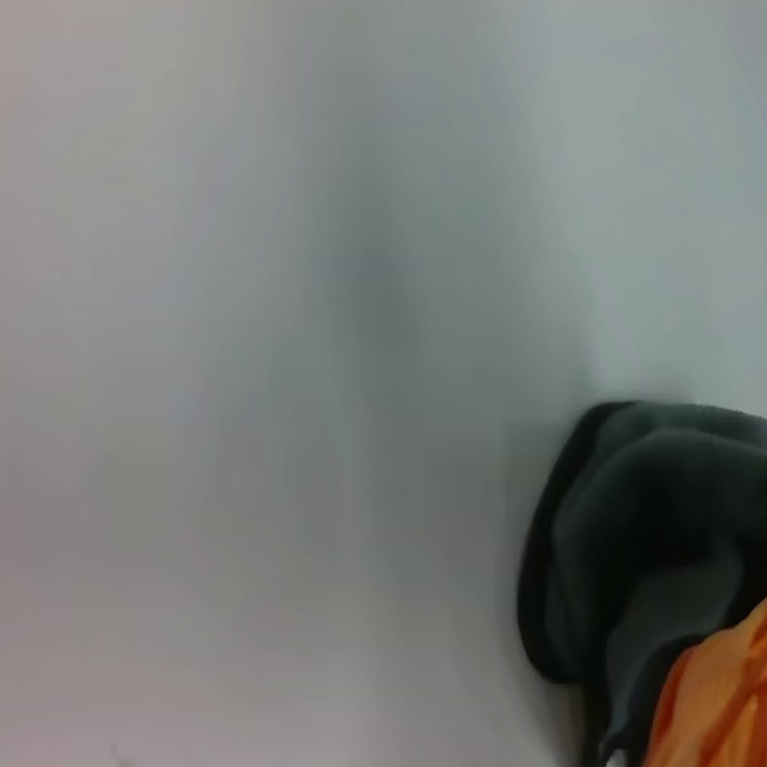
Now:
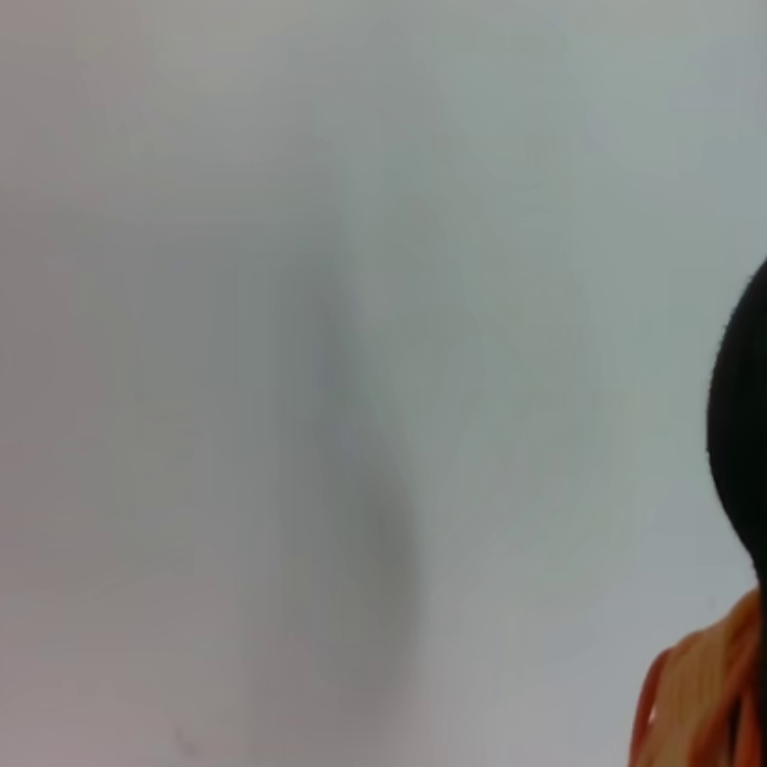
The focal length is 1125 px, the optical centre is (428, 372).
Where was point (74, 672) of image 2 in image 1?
[7, 692]
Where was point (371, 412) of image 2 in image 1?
[306, 421]
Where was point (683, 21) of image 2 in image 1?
[618, 19]
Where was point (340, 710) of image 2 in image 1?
[281, 718]
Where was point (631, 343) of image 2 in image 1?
[571, 342]
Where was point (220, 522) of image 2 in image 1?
[153, 538]
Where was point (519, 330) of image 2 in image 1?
[456, 334]
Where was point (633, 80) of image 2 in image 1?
[568, 80]
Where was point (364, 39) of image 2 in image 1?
[289, 51]
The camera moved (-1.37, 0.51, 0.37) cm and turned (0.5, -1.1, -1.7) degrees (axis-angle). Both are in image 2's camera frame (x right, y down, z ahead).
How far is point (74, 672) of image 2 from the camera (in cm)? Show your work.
Match in image 1: (7, 692)
Lens distortion: small
With the camera's turn undone = (7, 692) rotated by (-0.5, 1.1, 1.7) degrees = (21, 688)
Shift in x = 21 - 74 = -53 px
Pixels from centre = 21 - 428 = -407 px
Depth = (focal length * move right - pixels from centre * move ahead) / shift = (1125 * (-1.37) - (-407) * 0.37) / (-53) = (-1541.25 - (-150.59)) / (-53) = -1390.66 / (-53) = 26.2 cm
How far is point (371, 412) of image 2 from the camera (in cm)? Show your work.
Match in image 1: (306, 421)
Lens distortion: small
With the camera's turn undone = (306, 421) rotated by (-0.5, 1.1, 1.7) degrees = (326, 427)
Shift in x = 326 - 371 = -45 px
Pixels from centre = 326 - 428 = -102 px
Depth = (focal length * move right - pixels from centre * move ahead) / shift = (1125 * (-1.37) - (-102) * 0.37) / (-45) = (-1541.25 - (-37.74)) / (-45) = -1503.51 / (-45) = 33.4 cm
